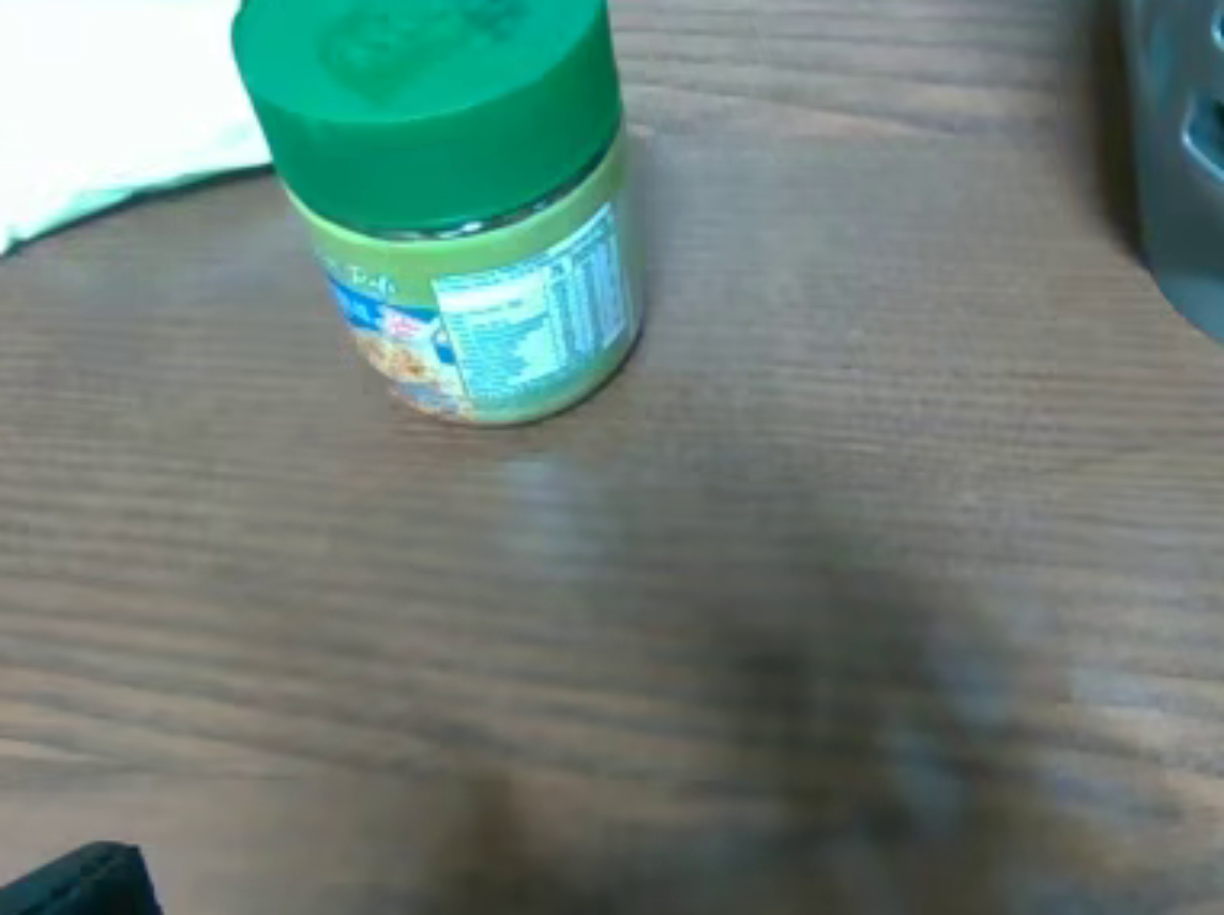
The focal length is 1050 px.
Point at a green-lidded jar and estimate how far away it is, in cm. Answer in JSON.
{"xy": [428, 65], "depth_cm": 17.5}
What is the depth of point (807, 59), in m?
0.298
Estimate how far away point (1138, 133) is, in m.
0.244
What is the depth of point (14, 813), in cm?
19.7
